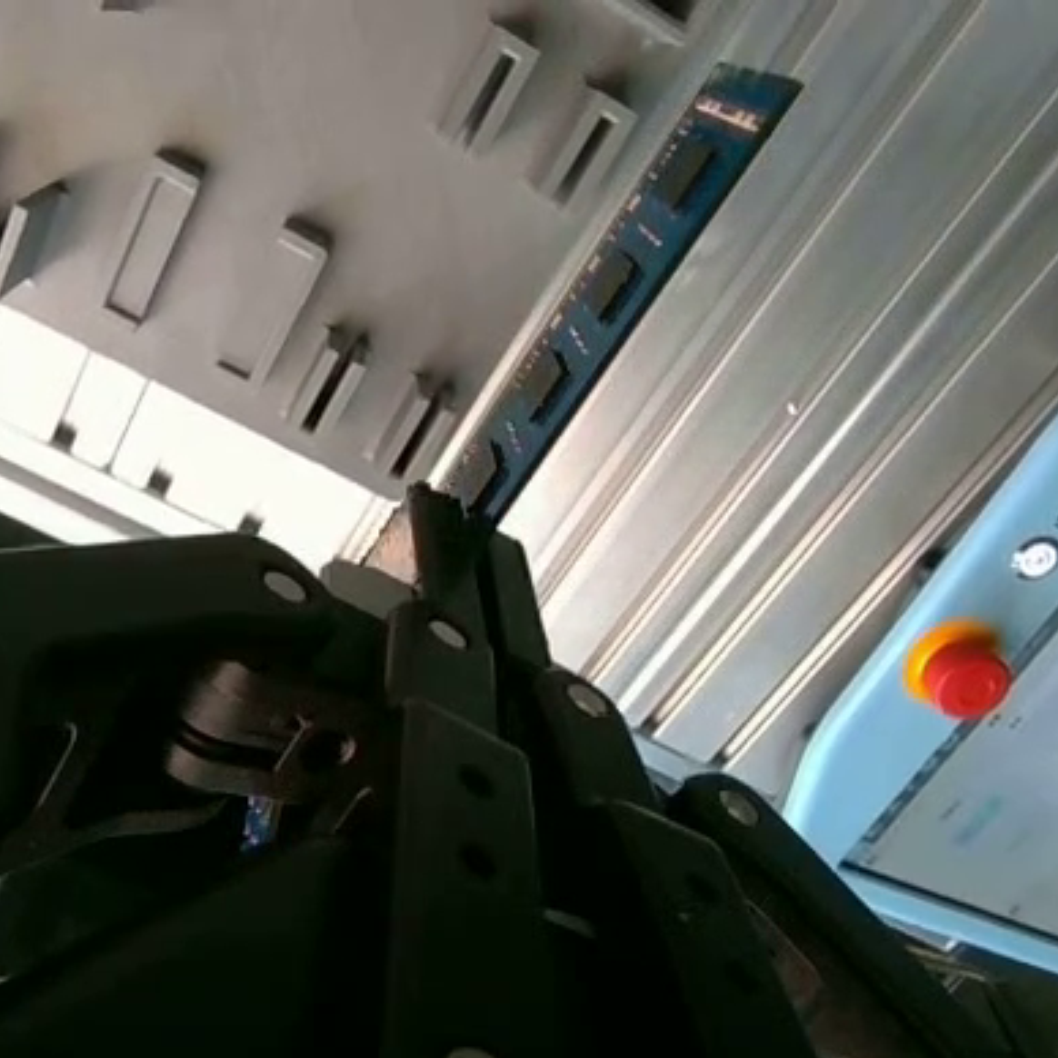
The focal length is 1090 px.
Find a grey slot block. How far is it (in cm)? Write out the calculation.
Position in the image: (164, 203)
Edge pixels: (117, 314), (183, 155)
Apparent size = √((183 − 117)² + (314 − 155)²) = 172 px
Physical size ≈ 5.7 cm
Distance from the camera = focal length × physical size ÷ apparent size = 1090 × 5.7 ÷ 172 = 36.1 cm
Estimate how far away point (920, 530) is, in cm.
43.1
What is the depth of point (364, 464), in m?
0.415
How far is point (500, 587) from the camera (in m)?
0.148
